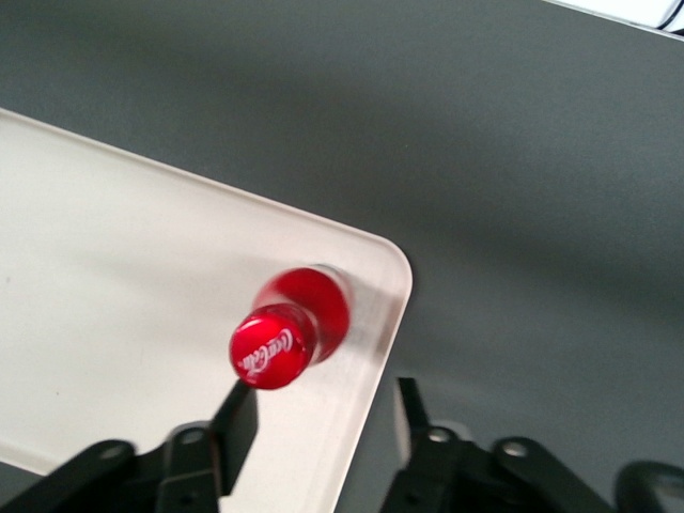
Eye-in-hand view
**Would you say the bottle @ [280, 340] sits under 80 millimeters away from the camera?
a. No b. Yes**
a

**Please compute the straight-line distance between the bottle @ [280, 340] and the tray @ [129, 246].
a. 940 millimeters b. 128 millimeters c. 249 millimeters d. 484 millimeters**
c

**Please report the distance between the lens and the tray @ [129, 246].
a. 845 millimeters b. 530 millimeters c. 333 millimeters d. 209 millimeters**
c

